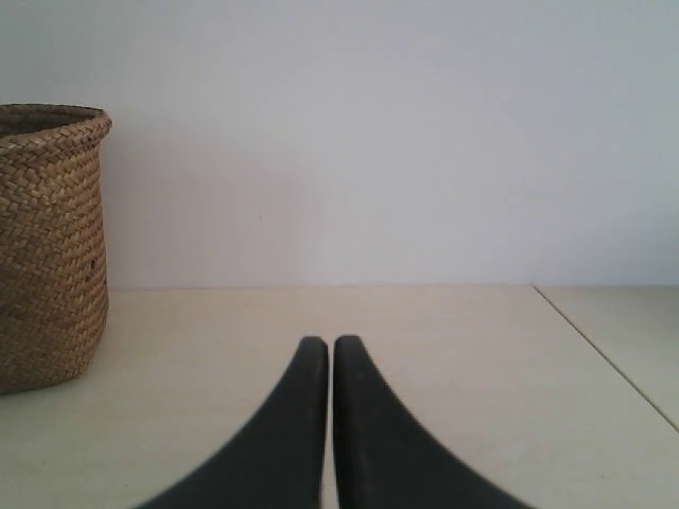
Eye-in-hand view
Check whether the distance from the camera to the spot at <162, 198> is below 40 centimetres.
nope
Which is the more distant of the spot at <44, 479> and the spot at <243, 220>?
the spot at <243, 220>
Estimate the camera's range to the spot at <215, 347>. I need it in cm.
56.6 centimetres
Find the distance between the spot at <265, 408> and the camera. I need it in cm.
8.4 centimetres
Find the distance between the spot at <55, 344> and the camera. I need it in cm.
46.7 centimetres
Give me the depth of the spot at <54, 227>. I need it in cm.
44.0 centimetres
